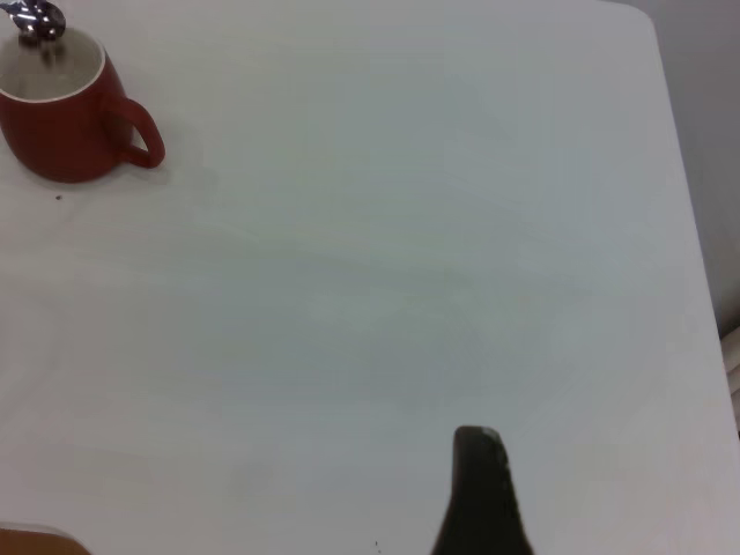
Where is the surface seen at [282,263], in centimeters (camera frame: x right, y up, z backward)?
(-6.0, 1.5, -52.3)

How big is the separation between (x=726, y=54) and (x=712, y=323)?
0.987 ft

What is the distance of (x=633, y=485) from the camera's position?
0.460m

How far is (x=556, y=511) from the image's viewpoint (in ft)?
1.468

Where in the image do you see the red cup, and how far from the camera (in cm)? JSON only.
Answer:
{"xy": [58, 133], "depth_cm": 48.9}

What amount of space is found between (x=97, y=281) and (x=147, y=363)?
76 mm

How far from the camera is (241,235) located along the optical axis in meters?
0.532

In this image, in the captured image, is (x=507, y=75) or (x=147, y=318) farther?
(x=507, y=75)

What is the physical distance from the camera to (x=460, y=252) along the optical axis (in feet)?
1.771

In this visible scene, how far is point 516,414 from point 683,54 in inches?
17.02

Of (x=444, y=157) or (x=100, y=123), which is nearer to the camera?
(x=100, y=123)

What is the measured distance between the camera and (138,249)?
0.519 meters

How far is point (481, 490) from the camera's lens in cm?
10.2

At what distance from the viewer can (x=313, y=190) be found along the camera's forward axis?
0.558 metres

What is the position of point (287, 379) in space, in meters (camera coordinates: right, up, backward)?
(-0.052, -0.066, -0.477)

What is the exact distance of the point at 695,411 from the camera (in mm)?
489

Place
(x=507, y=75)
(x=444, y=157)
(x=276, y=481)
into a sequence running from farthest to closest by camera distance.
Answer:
(x=507, y=75)
(x=444, y=157)
(x=276, y=481)

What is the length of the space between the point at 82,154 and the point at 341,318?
0.222m
